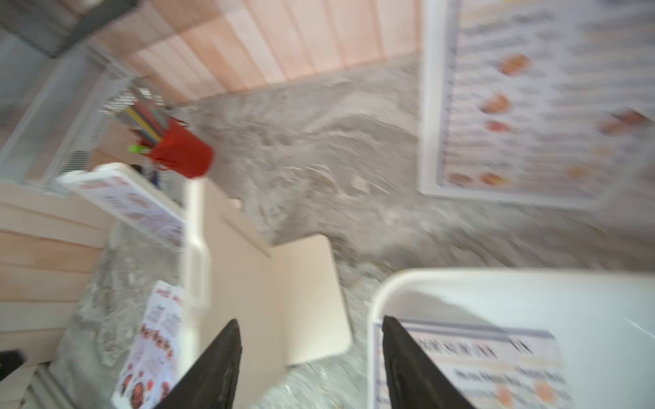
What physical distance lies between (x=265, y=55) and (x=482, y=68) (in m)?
0.459

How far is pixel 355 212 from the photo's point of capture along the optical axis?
13.95 inches

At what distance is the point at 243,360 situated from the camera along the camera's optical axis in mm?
198

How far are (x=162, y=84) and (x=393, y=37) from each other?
652 millimetres

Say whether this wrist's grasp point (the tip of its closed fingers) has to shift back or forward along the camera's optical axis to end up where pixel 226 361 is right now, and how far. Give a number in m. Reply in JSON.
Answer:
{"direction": "back", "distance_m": 0.017}

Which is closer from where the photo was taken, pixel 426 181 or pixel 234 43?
pixel 426 181

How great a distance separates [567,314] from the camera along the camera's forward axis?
214 millimetres

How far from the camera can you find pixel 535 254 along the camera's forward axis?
24.7 centimetres

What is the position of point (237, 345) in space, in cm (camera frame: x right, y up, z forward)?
(-3.0, -5.3, 8.9)

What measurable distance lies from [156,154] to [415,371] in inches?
21.31

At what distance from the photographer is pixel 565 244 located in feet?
0.786

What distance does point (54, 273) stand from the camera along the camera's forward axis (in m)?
0.574

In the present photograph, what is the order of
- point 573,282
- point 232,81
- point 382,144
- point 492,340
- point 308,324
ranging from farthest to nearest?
point 232,81, point 382,144, point 308,324, point 492,340, point 573,282

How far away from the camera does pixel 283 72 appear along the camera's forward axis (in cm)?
54.1

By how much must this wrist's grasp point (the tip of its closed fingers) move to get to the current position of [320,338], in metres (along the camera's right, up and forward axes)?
(0.007, -0.124, 0.217)

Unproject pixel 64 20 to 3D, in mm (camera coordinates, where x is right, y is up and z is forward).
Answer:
(-527, 358, 482)

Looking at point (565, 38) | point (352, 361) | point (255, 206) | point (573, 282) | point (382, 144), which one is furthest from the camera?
point (255, 206)

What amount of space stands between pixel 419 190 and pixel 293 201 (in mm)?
209

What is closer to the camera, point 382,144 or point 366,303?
point 366,303

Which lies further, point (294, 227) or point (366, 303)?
point (294, 227)

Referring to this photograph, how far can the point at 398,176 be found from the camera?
0.344 meters

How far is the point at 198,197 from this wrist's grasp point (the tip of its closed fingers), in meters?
0.139

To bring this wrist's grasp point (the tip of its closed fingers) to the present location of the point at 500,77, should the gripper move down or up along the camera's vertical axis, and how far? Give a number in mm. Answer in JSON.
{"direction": "up", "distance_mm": 144}

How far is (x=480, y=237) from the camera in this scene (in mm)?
274

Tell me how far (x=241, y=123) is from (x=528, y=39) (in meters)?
0.528

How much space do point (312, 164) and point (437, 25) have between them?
0.275 metres

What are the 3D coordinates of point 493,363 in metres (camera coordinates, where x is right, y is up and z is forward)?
(0.180, -0.151, 0.229)
